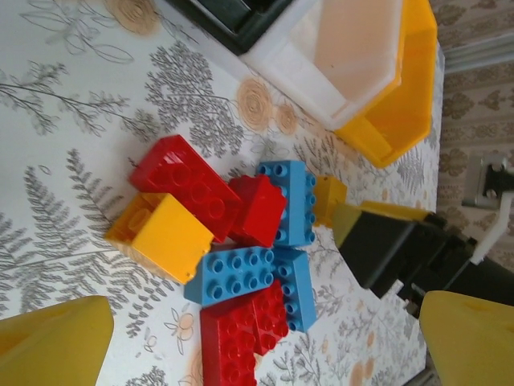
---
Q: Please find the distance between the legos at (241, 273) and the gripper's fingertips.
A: Distance is 12.0 cm.
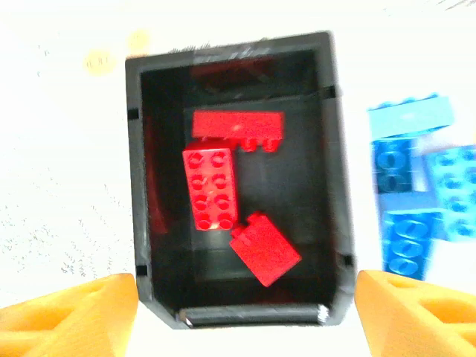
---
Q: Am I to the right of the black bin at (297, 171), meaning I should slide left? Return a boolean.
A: false
